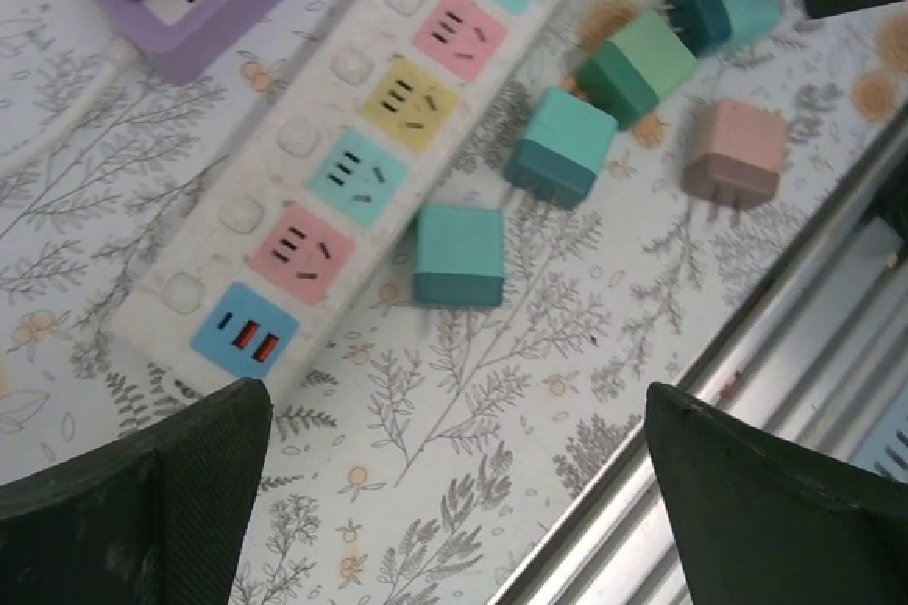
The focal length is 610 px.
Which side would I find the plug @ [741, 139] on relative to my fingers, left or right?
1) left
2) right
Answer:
2)
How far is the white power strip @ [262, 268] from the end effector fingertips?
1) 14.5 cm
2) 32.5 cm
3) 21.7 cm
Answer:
1)
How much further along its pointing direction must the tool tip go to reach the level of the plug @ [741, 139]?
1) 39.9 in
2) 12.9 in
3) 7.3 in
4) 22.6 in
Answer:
3)
